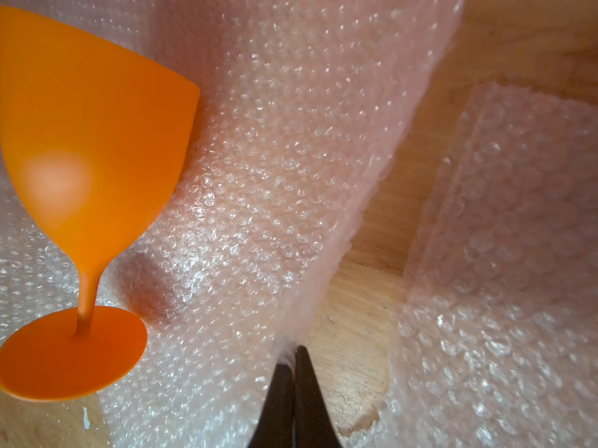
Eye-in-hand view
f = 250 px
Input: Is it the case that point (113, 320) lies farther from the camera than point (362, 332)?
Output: yes
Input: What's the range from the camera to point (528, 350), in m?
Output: 0.106 m
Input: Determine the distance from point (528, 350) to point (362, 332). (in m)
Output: 0.068 m
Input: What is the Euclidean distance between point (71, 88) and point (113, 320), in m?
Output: 0.138 m
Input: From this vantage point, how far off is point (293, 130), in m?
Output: 0.135 m
